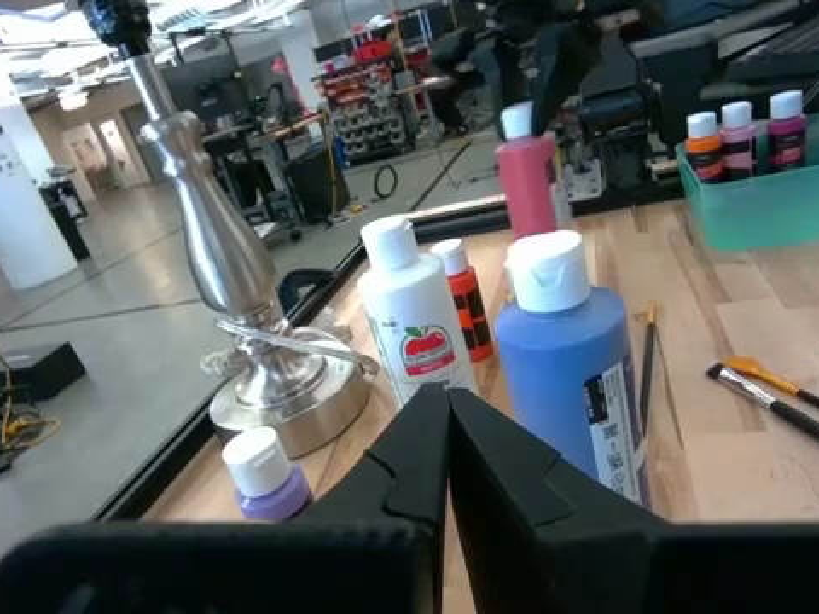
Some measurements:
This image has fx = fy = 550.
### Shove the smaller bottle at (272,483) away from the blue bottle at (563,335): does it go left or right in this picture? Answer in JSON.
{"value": "left"}

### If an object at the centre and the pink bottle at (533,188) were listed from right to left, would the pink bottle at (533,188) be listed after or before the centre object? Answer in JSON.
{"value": "before"}

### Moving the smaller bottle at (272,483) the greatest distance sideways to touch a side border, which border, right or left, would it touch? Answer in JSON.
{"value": "right"}

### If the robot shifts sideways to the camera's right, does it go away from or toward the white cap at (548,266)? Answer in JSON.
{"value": "toward"}

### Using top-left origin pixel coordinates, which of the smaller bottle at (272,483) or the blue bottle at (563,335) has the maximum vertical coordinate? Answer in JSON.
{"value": "the smaller bottle"}

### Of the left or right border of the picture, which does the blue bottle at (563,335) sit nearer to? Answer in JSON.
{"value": "right"}

